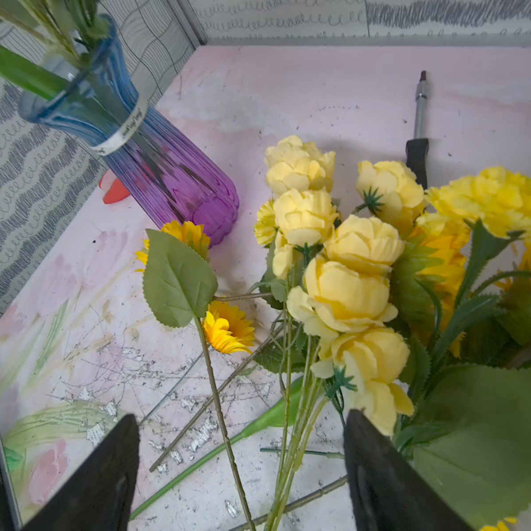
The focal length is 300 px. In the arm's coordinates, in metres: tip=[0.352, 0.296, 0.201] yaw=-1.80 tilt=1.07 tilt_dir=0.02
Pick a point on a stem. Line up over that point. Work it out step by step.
Stem: at (198, 323)
Spot straight below the gripper: (335, 445)
Error right in the picture ≈ -0.105 m
Error up in the picture ≈ 0.095 m
Picture right, in the arm's axes = (cos(yaw), sin(yaw)) = (cos(-1.80), sin(-1.80)) = (-0.227, -0.974)
Picture up, in the arm's axes = (-sin(yaw), cos(yaw)) = (0.974, -0.227)
Move = error right × picture right + error up × picture up = -0.105 × (-0.227, -0.974) + 0.095 × (0.974, -0.227) = (0.116, 0.081) m
Goal = tip + move = (0.352, 0.296) + (0.116, 0.081) = (0.468, 0.377) m
Distance to move = √(0.116² + 0.081²) = 0.141 m
Already lined up (within 0.02 m)? 0.141 ≥ 0.02, so no
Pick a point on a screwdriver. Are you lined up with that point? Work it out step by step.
Screwdriver: at (419, 144)
Spot straight below the gripper: (335, 445)
Error right in the picture ≈ 0.123 m
Error up in the picture ≈ 0.232 m
Picture right, in the arm's axes = (cos(yaw), sin(yaw)) = (cos(-1.80), sin(-1.80)) = (-0.227, -0.974)
Picture up, in the arm's axes = (-sin(yaw), cos(yaw)) = (0.974, -0.227)
Move = error right × picture right + error up × picture up = 0.123 × (-0.227, -0.974) + 0.232 × (0.974, -0.227) = (0.198, -0.172) m
Goal = tip + move = (0.352, 0.296) + (0.198, -0.172) = (0.550, 0.124) m
Distance to move = √(0.198² + (-0.172)²) = 0.262 m
Lined up (within 0.02 m)? 0.262 ≥ 0.02, so no
